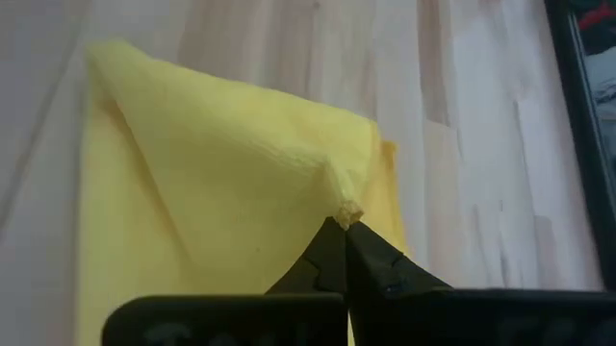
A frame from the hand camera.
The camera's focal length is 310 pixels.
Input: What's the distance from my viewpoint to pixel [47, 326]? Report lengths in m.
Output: 0.12m
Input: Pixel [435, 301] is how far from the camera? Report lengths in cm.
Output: 4cm
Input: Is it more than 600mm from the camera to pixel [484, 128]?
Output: No
